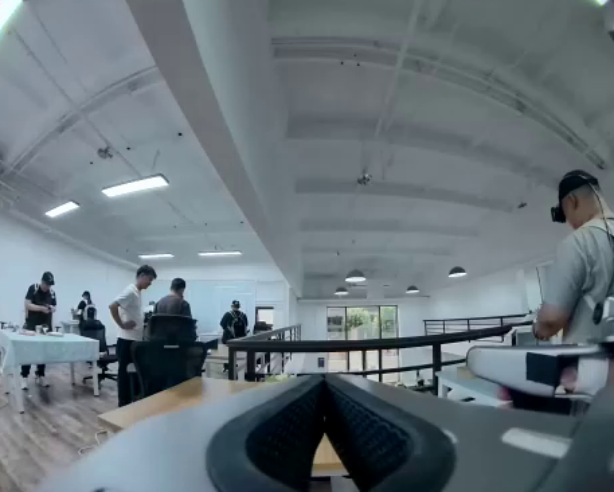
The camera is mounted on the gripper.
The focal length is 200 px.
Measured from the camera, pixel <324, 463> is 0.38 metres away.
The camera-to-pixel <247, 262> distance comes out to 6.70 metres.
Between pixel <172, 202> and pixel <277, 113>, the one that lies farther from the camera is pixel <172, 202>.
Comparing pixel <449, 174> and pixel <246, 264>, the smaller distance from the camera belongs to pixel <449, 174>.
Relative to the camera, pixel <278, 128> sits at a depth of 2.45 metres.
